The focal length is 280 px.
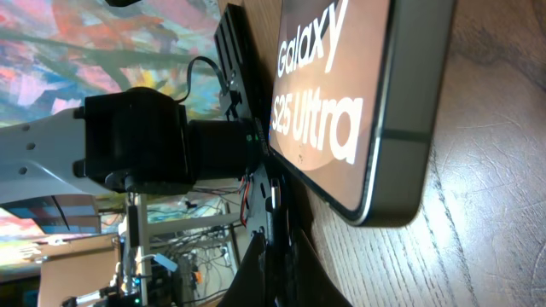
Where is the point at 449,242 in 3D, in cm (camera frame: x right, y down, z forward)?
(9.9, 5.0, 15.2)

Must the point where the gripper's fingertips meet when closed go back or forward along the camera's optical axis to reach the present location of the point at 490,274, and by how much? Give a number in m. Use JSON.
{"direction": "forward", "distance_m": 0.041}

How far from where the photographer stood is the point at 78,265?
3023 millimetres

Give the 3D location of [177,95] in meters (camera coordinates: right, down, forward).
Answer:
(-0.371, -0.226, 1.109)

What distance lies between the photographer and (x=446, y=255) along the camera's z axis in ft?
0.504

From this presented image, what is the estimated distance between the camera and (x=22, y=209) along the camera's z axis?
50.26 inches

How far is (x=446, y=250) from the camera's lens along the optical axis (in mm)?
154

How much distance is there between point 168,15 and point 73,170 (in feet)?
2.336

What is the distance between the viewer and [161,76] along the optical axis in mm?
985

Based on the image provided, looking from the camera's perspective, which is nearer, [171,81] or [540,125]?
[540,125]

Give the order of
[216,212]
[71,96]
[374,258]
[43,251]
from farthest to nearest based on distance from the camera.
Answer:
[43,251] → [216,212] → [71,96] → [374,258]

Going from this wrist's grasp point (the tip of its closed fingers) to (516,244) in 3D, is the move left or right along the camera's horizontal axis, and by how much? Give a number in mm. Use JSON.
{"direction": "right", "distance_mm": 114}

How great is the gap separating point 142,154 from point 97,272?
3.596m

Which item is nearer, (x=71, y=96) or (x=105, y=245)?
(x=71, y=96)

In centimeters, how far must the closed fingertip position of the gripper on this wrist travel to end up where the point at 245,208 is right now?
20.8

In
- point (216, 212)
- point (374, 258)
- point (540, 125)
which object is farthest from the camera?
point (216, 212)

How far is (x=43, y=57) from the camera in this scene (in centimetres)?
79.3

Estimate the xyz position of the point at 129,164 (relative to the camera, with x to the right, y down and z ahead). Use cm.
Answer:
(-10.7, 0.9, 20.8)

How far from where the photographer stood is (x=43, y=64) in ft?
2.669

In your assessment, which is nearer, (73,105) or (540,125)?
(540,125)

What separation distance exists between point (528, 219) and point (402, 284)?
0.272 feet

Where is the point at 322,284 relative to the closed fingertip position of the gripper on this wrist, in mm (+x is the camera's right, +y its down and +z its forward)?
(12, -4, -30)

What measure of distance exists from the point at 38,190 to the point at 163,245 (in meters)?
2.341

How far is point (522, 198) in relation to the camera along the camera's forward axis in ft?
0.409

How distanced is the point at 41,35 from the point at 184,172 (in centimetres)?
79.6

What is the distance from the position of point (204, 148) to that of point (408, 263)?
189mm

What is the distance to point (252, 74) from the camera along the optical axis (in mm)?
320
